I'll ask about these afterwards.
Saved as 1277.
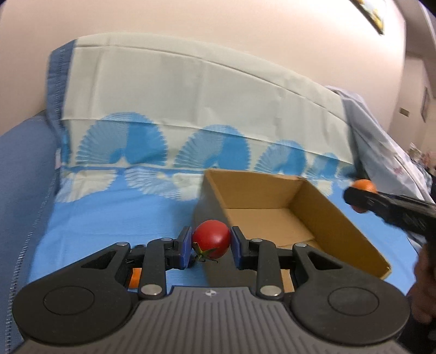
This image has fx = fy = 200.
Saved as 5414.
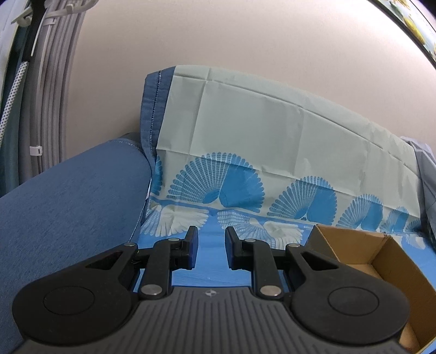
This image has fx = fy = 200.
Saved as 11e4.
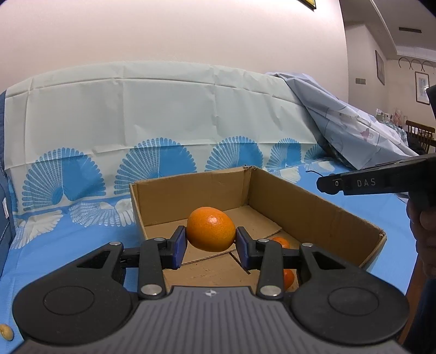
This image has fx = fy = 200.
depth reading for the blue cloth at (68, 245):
34.6 centimeters
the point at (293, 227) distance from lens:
37.3 centimeters
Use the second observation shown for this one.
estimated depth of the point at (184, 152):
53.6 centimeters
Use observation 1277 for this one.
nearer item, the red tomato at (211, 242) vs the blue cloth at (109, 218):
the red tomato
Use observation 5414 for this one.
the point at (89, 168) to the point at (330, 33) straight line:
99.6 centimeters
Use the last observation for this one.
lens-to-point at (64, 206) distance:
46.8 centimeters
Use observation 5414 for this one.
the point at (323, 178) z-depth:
59.8 centimeters
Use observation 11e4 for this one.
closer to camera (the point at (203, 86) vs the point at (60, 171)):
the point at (60, 171)
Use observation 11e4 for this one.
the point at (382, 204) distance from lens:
52.7 centimeters
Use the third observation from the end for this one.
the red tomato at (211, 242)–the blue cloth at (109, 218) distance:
35.0 centimeters
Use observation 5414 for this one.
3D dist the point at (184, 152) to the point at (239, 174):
16.7 centimeters
